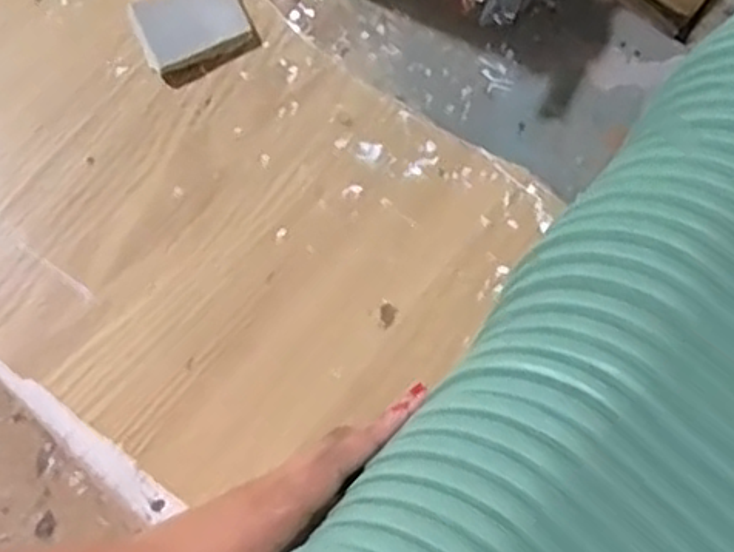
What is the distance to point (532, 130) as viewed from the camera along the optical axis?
2.030ft

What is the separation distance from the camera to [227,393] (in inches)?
21.58

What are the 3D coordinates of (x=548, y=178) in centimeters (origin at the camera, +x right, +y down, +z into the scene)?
(11.6, -6.3, 61.4)

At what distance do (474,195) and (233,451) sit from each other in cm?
21.6

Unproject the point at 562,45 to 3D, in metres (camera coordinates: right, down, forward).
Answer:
(0.130, -0.155, 0.635)

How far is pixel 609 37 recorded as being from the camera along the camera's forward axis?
637mm

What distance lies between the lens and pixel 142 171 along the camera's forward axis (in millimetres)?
581

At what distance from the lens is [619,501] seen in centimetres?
43.4

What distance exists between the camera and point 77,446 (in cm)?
52.9

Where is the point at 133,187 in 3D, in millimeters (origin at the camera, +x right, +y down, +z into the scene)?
(-145, -55, 578)

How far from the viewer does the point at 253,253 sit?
57.2 centimetres

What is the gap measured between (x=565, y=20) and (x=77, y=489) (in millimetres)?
430

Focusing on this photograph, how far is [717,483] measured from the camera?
17.25 inches

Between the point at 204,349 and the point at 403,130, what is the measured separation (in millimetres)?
190

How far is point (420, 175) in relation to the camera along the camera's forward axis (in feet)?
1.963

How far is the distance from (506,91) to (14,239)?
0.327 m

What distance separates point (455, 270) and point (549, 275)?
104 millimetres

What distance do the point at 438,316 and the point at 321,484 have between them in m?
0.151
